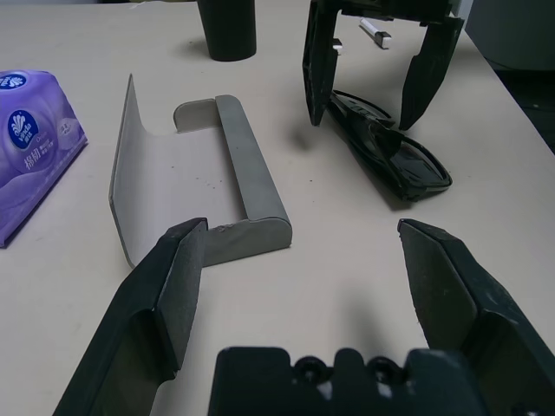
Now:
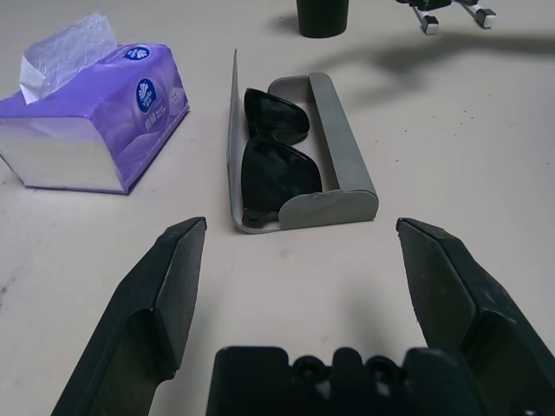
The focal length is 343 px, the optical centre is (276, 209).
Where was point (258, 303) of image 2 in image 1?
hidden
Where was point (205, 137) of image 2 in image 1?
[105, 171]
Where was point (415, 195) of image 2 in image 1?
[330, 215]
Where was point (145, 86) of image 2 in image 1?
[21, 118]
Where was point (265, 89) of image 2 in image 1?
[171, 115]
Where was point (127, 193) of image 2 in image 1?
[5, 246]
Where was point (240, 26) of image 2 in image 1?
[147, 51]
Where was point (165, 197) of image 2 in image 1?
[53, 245]
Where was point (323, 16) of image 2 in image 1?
[230, 40]
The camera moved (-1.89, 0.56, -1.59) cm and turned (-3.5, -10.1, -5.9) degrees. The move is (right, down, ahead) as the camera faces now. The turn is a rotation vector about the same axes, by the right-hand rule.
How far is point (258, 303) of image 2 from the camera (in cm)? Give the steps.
In image 1: hidden, so can't triangulate
Depth ≈ 17.2 cm
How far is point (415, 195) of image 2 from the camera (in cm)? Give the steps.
In image 1: (330, 215)
Lens distortion: small
With the camera's turn undone = (330, 215) rotated by (3.5, 10.1, 5.9) degrees = (394, 203)
Shift in x = 394 - 415 = -21 px
Pixels from centre = 394 - 276 = 118 px
Depth = (focal length · move right - pixels from centre · move ahead) / shift = (343 · (-1.89) - 118 · (-1.59)) / (-21) = (-648.27 - (-187.62)) / (-21) = -460.65 / (-21) = 21.9 cm
